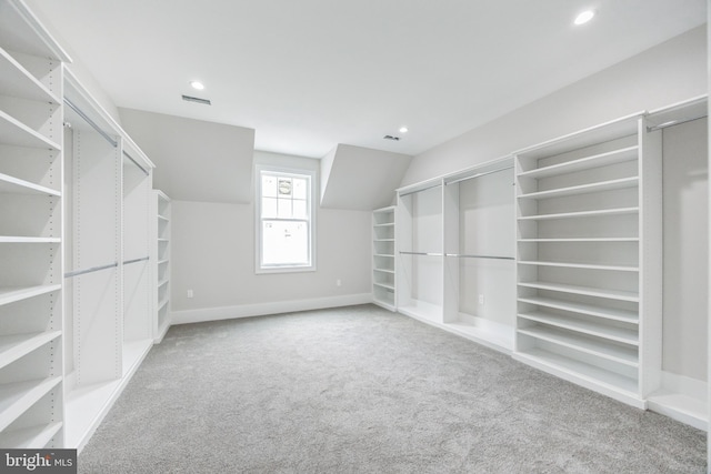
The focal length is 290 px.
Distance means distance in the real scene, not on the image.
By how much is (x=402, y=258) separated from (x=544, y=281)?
7.40 ft

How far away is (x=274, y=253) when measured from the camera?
4922mm

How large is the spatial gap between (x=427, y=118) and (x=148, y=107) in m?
3.13

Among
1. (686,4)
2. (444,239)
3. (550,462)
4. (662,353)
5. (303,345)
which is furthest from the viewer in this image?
(444,239)

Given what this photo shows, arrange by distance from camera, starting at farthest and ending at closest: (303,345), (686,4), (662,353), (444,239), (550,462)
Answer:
(444,239) → (303,345) → (662,353) → (686,4) → (550,462)

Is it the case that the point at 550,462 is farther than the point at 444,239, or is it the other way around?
the point at 444,239

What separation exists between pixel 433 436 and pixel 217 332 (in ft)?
9.96

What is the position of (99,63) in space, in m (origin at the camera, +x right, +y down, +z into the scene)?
(-2.09, -1.42, 2.35)

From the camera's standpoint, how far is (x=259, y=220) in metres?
4.71

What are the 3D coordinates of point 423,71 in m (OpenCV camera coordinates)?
(0.59, -1.43, 2.48)

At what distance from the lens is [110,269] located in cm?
226

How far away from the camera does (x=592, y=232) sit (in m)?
2.62

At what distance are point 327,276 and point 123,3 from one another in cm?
414

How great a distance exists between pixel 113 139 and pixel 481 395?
3.52 metres

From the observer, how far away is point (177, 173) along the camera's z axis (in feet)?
12.8

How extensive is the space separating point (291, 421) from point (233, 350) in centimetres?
155

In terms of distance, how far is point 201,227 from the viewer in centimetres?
434

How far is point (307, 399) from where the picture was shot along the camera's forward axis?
2146 millimetres

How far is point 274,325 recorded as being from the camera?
4.05 metres

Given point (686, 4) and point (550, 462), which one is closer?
point (550, 462)

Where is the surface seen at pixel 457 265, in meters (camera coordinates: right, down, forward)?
(1.43, 0.41, 4.04)

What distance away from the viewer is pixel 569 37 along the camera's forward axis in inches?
80.8

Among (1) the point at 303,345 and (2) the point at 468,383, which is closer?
(2) the point at 468,383
